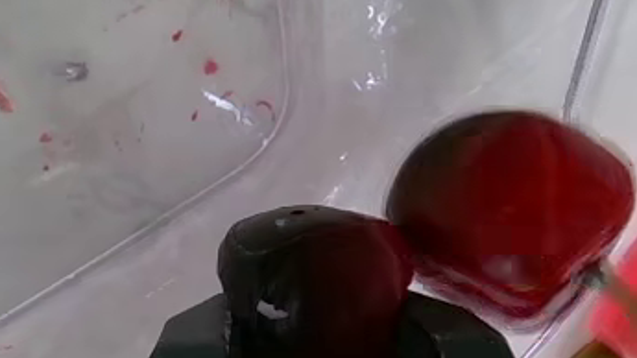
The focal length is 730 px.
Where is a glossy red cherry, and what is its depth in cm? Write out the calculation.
Location: (510, 200)
Edges: (413, 151), (592, 265)
Size in the image = √((592 - 413)² + (265 - 151)²) = 212 px
Physical size ≈ 2.8 cm
Depth = focal length · physical size / size in the image = 730 · 2.8 / 212 = 9.6 cm
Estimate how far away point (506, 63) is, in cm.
22.2
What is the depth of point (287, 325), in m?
0.09
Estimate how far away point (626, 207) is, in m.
0.10
